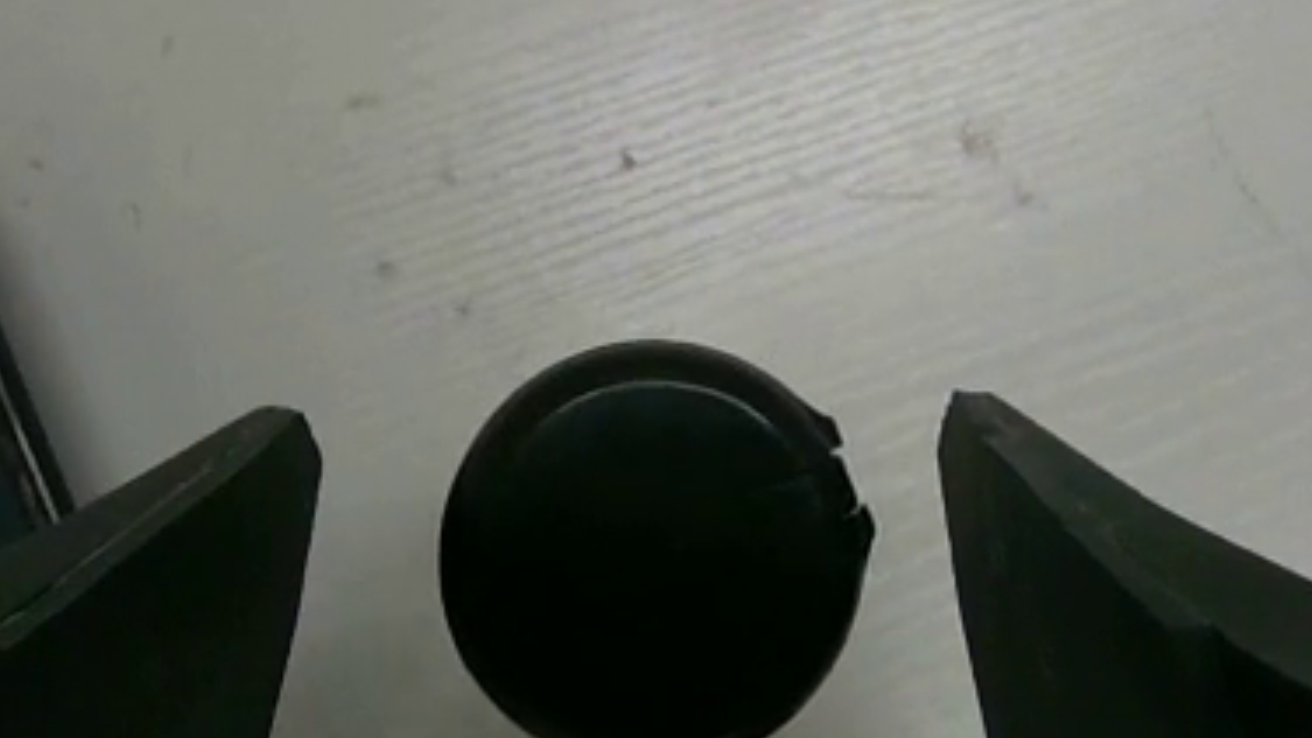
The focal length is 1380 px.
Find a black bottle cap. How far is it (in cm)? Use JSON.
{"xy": [656, 550], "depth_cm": 12.9}
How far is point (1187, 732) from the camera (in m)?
0.081
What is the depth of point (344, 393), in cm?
23.3
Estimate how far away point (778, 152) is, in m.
0.239
